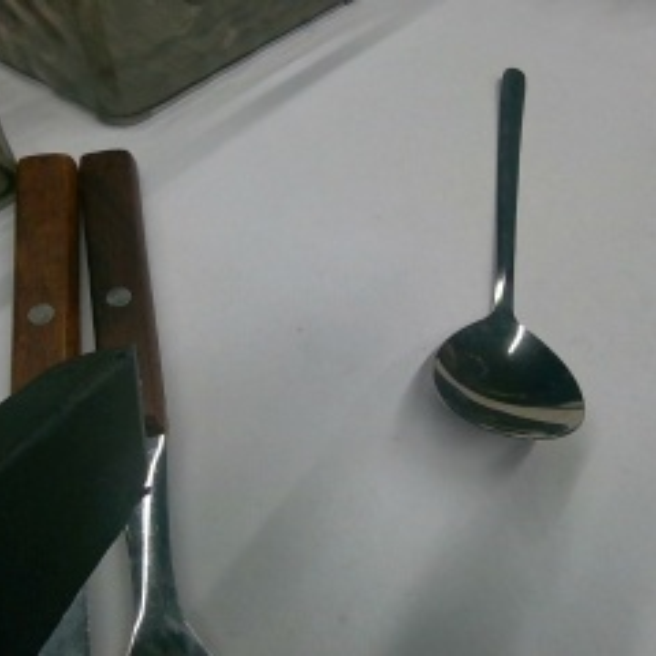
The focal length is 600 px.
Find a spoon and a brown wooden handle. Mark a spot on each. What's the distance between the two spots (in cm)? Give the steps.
Spoon: pixel (504, 381), depth ≈ 14.3 cm
Brown wooden handle: pixel (45, 274), depth ≈ 14.9 cm
Gap in the image plane ≈ 11.7 cm
Depth gap = 14.9 − 14.3 = 0.6 cm
Straight-line distance = √(gap in the image plane² + depth gap²) = √(11.7² + 0.6²) = 11.7 cm
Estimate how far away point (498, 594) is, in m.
0.125
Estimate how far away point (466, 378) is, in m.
0.142
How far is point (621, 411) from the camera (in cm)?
15.8
